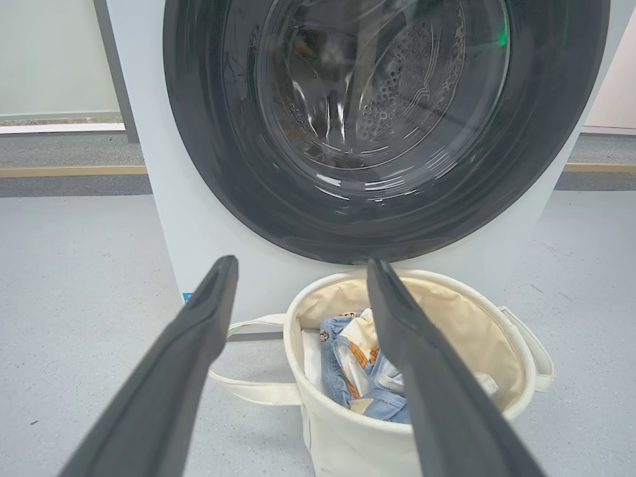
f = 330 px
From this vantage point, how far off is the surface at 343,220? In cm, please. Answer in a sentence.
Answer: Looking through the camera, the surface at 343,220 is about 46.7cm away.
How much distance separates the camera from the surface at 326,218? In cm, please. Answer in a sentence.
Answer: From where the picture was taken, the surface at 326,218 is about 46.3cm away.
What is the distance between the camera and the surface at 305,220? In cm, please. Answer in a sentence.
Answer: The z-distance from the camera to the surface at 305,220 is 45.9cm.
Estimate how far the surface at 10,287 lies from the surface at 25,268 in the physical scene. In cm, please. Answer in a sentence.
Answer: The distance of the surface at 25,268 from the surface at 10,287 is about 7.4cm.
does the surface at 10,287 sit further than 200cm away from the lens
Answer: no
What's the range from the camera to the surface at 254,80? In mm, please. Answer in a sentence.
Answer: Looking through the camera, the surface at 254,80 is about 386mm away.
